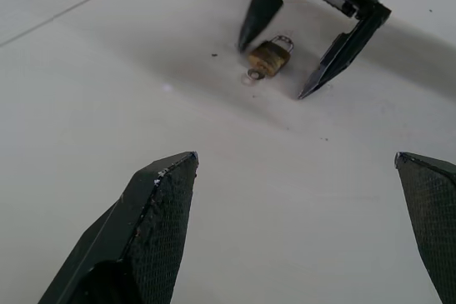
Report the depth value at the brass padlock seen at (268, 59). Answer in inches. 9.3
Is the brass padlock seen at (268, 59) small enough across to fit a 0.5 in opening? no
